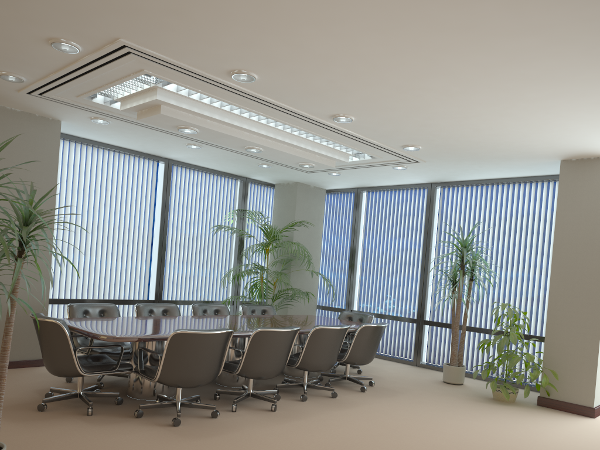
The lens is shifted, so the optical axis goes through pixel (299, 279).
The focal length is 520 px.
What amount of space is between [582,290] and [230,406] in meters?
4.31

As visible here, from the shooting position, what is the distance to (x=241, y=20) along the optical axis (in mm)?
3377

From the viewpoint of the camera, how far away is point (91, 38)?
386 cm

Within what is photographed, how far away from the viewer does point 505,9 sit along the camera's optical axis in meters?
2.99

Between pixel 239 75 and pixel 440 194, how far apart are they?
512cm

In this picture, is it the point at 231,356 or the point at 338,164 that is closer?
the point at 231,356

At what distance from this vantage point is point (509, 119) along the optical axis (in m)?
4.95

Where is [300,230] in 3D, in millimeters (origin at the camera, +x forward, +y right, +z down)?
(9573, 5, -915)

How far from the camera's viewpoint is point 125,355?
5.66 m

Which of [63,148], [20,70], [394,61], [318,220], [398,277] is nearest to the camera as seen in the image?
[394,61]

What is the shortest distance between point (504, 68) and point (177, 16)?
2.35 metres

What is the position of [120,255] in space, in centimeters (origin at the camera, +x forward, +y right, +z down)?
(787, -273, -37)

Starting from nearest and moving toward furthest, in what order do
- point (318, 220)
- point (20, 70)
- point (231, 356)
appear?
point (20, 70) → point (231, 356) → point (318, 220)

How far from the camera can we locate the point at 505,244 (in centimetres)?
773

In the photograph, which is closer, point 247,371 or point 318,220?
point 247,371

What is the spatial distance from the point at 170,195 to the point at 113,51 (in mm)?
4471

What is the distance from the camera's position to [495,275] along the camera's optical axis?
787cm

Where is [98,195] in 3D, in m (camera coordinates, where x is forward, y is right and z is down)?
(7.55, -2.95, -1.23)

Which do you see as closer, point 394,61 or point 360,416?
point 394,61

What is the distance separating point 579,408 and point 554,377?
434 millimetres

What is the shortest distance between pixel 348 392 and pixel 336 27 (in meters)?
4.24

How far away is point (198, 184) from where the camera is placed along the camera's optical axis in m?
8.78

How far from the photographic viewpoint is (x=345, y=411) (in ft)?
17.8
